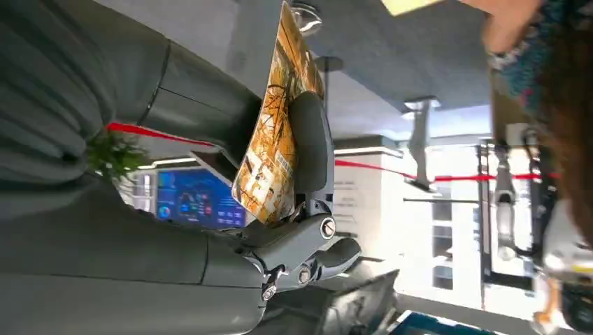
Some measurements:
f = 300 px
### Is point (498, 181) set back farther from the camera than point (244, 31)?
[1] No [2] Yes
[2]

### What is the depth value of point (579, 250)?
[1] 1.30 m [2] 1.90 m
[1]

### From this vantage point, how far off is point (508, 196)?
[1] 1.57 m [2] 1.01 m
[1]

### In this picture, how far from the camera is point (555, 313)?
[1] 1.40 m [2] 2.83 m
[1]

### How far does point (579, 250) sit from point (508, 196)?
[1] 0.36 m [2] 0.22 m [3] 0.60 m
[1]

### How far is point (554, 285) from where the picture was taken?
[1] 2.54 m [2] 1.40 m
[2]

